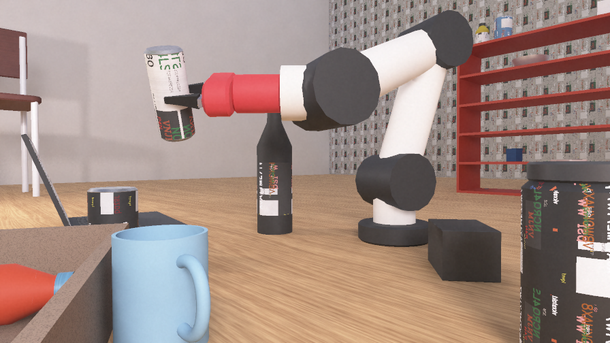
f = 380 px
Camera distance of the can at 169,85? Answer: It's roughly 21.2 inches from the lens.
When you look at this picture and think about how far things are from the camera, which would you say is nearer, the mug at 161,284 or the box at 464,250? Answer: The mug is closer to the camera.
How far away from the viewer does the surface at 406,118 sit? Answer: 28.1 inches.
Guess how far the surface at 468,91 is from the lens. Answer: It's about 76.3 inches away.
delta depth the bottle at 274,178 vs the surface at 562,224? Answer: The bottle at 274,178 is farther by 21.1 inches.
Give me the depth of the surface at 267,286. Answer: Approximately 18.1 inches.
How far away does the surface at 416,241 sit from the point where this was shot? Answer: 26.6 inches from the camera.
